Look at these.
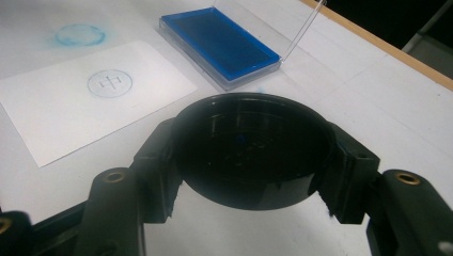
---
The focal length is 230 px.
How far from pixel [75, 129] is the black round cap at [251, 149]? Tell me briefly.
About 14.9 cm, straight-line.
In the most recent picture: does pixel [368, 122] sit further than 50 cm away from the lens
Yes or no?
No
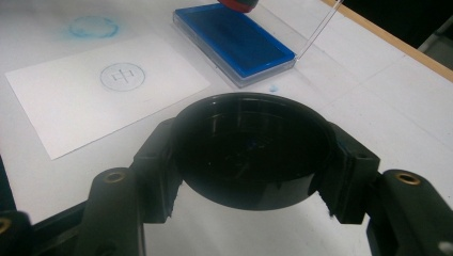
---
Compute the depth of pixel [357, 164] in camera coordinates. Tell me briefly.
7.3 cm or so.
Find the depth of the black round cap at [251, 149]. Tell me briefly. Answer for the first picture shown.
11.3 cm from the camera.
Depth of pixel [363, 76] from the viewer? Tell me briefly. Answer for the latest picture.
Close to 29.9 cm.
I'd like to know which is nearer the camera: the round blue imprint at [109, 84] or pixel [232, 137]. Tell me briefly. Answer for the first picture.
Pixel [232, 137].
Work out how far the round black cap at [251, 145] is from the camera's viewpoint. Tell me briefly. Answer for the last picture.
11.8 cm.
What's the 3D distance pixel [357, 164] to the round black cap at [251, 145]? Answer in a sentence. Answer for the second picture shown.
They're about 5.3 cm apart.
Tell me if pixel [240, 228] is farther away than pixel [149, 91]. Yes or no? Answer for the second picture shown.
No
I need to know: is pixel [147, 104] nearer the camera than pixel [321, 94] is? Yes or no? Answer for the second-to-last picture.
Yes
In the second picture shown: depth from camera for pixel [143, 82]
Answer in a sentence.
It's roughly 21.8 cm from the lens.
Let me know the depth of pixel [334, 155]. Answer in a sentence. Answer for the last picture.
The camera is 8.4 cm from pixel [334, 155].
